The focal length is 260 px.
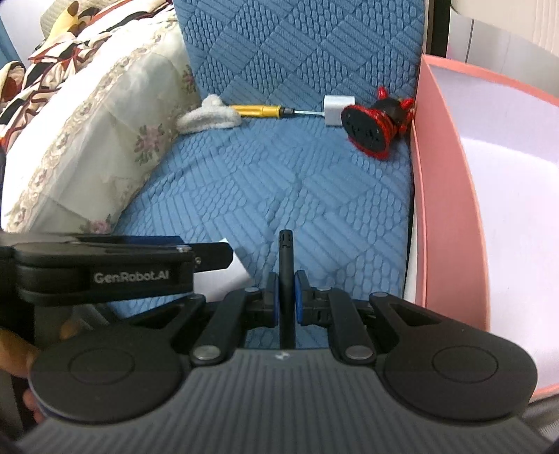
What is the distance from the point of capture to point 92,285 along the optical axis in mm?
80

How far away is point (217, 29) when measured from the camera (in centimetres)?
30.7

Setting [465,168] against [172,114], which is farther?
[172,114]

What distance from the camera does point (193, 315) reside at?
7.4 centimetres

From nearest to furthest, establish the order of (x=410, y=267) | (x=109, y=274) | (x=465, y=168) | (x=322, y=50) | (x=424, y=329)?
(x=424, y=329) → (x=109, y=274) → (x=465, y=168) → (x=410, y=267) → (x=322, y=50)

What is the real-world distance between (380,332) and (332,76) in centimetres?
34.4

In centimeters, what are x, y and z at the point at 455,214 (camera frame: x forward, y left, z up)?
(14.4, -11.8, 0.1)

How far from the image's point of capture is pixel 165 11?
0.489 m

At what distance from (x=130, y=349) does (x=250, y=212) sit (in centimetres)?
24.4

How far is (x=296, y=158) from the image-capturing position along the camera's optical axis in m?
0.327

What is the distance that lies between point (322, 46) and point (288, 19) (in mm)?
60

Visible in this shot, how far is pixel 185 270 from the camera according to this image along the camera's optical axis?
0.113 m

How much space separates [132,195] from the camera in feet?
1.088

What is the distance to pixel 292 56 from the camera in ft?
1.032

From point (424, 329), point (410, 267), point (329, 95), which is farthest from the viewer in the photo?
point (329, 95)

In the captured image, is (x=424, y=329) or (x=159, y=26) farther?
(x=159, y=26)

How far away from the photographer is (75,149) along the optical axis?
9.41 inches

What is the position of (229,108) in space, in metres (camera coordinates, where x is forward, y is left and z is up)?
(0.360, 0.079, 0.164)

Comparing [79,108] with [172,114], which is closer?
[79,108]

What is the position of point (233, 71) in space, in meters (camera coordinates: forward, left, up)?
(0.360, 0.075, 0.231)

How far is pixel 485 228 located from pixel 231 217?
0.298 metres

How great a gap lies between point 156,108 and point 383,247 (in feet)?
1.230

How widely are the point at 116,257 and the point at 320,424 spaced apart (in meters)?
0.093
